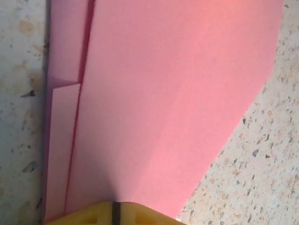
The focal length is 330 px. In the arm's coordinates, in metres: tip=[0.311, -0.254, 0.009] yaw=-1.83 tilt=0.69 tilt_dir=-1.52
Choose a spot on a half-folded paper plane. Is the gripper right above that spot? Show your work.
Half-folded paper plane: pixel (171, 65)
Where the gripper would land: (110, 216)
Gap right in the picture ≈ 0.021 m
Gap up in the picture ≈ 0.041 m
Picture right, in the arm's axes = (cos(yaw), sin(yaw)) = (cos(-1.83), sin(-1.83)) = (-0.256, -0.967)
Picture up, in the arm's axes = (-sin(yaw), cos(yaw)) = (0.967, -0.256)
Move = gap right * picture right + gap up * picture up = 0.021 * (-0.256, -0.967) + 0.041 * (0.967, -0.256) = (0.034, -0.031) m
Target = tip + move = (0.311, -0.254) + (0.034, -0.031) = (0.345, -0.285) m
Distance to move = sqrt(0.034^2 + (-0.031)^2) = 0.046 m
Lined up (within 0.02 m)? 0.046 >= 0.02, so no
